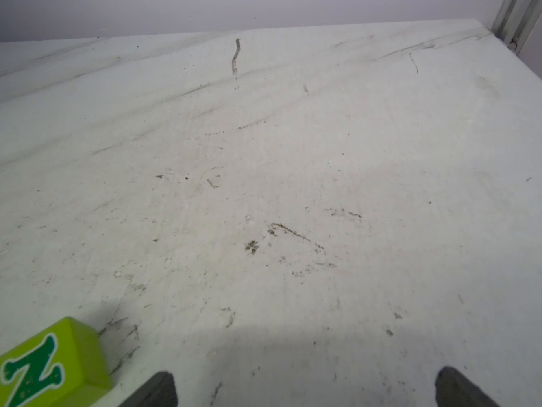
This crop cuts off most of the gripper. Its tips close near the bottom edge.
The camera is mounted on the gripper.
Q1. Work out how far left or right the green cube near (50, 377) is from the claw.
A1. 92 millimeters left

